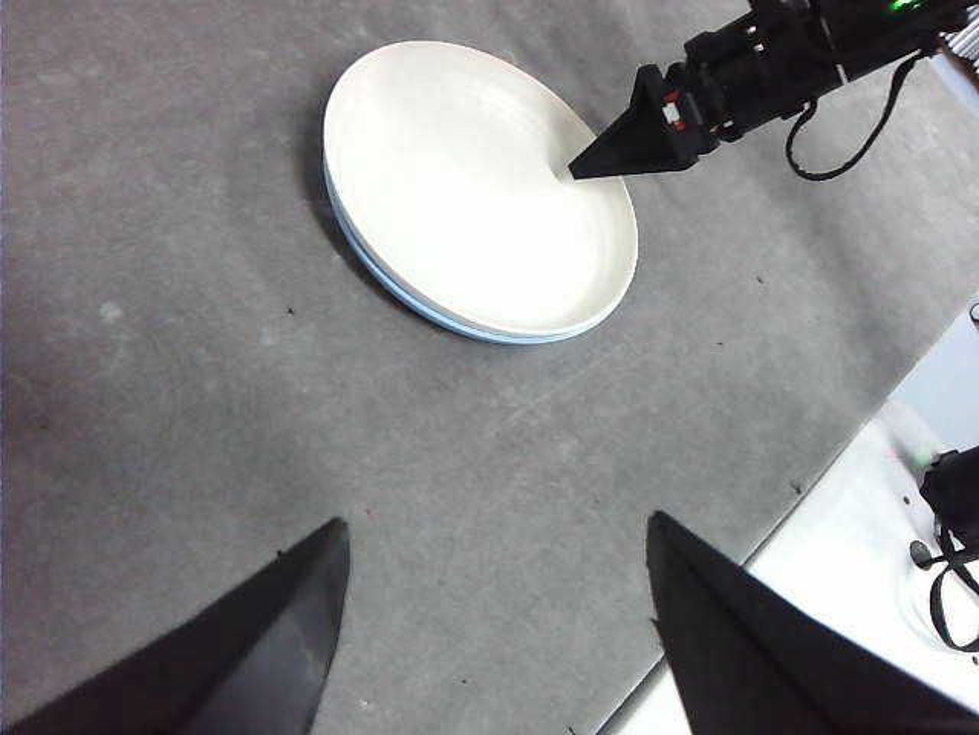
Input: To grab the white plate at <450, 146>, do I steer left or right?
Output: left
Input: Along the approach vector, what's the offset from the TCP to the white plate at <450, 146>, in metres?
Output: 0.368 metres
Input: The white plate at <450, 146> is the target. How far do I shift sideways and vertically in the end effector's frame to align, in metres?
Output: left 0.034 metres; up 0.048 metres
